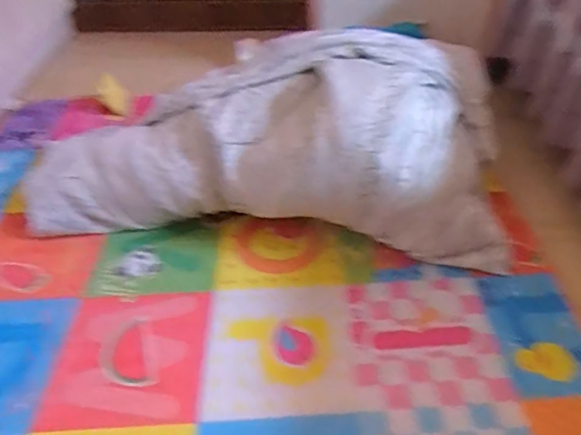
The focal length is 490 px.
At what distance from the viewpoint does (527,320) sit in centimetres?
72.3

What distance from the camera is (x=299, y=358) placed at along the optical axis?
27.89 inches

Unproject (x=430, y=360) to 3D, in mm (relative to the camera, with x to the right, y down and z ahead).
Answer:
(203, 207, 694)

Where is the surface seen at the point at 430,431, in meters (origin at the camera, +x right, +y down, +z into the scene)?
(0.180, 0.275, 0.618)

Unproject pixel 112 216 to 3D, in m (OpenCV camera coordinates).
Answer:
(-0.322, -0.002, 0.908)

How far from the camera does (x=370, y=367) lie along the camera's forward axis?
68.8 cm

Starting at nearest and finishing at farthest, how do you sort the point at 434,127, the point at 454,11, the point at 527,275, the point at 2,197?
the point at 434,127
the point at 527,275
the point at 2,197
the point at 454,11

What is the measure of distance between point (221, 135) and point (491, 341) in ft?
1.70

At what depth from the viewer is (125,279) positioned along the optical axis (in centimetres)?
83.1

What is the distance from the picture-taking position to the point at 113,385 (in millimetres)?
689

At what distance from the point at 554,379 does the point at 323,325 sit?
336mm

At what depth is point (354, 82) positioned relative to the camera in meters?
0.70

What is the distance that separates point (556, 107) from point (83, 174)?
913mm

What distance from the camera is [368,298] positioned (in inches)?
30.48

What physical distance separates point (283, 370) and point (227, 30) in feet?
4.72

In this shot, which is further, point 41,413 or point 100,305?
point 100,305

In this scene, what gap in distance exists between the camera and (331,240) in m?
0.86

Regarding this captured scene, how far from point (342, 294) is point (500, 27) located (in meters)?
0.80

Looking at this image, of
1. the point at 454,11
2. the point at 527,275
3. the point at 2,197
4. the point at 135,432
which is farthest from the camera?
the point at 454,11

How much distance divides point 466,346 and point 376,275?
193 mm

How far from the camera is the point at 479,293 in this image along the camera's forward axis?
774mm

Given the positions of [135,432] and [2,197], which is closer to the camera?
[135,432]

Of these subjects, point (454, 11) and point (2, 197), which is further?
point (454, 11)
